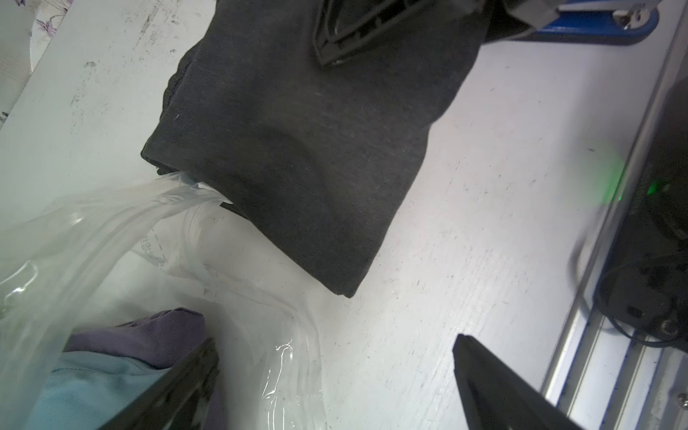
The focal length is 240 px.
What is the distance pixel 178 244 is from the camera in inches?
10.38

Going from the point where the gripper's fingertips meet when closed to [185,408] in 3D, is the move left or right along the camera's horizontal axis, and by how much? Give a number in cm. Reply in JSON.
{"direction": "left", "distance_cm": 5.0}

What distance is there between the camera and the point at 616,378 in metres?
0.18

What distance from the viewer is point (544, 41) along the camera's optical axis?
231 millimetres

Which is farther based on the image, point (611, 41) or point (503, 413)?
point (611, 41)

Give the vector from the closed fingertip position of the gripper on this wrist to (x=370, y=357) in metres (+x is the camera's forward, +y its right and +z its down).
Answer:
(0.119, 0.027, 0.071)

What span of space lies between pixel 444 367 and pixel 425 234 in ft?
0.35

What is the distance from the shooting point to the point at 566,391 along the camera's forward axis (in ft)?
0.62

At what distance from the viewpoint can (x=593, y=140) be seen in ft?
0.69

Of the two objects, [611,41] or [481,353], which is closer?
[481,353]

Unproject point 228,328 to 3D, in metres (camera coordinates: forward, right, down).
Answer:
(0.240, -0.111, 0.108)

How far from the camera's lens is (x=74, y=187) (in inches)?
11.95

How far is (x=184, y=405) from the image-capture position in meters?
0.07

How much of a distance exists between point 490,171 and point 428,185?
0.183ft

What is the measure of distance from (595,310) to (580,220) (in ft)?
0.22

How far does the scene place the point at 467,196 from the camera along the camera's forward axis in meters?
0.22

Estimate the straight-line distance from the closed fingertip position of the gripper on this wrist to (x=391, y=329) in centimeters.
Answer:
13.6

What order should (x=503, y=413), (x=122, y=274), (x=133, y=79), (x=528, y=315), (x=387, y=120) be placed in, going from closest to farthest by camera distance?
(x=503, y=413), (x=387, y=120), (x=528, y=315), (x=122, y=274), (x=133, y=79)

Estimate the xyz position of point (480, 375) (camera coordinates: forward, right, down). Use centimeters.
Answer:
(7.9, 4.6, 5.0)

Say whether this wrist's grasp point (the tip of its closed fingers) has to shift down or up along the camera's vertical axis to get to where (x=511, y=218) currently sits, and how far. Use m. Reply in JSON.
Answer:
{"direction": "up", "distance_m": 0.046}

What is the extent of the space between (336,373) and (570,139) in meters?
0.29

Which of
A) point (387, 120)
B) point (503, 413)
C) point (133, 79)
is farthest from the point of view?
point (133, 79)

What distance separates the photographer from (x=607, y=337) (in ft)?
0.62

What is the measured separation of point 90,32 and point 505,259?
58.9 cm

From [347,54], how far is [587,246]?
0.782ft

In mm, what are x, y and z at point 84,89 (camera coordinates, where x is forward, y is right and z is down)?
(328, -349, -157)

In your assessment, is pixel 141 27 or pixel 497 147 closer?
pixel 497 147
